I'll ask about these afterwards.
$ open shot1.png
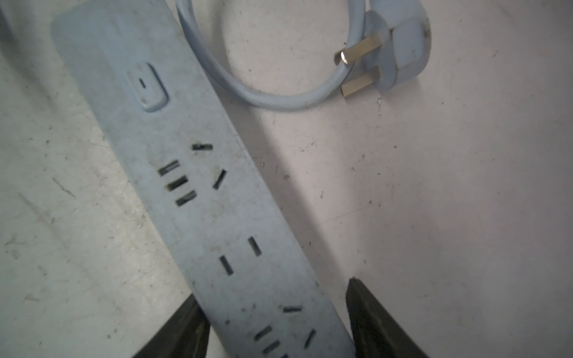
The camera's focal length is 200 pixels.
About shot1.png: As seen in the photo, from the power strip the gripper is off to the right.
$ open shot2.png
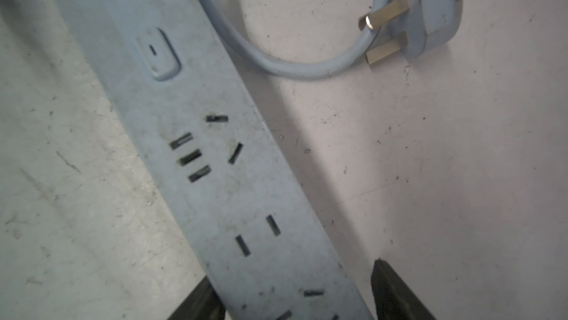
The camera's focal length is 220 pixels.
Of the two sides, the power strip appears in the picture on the left.
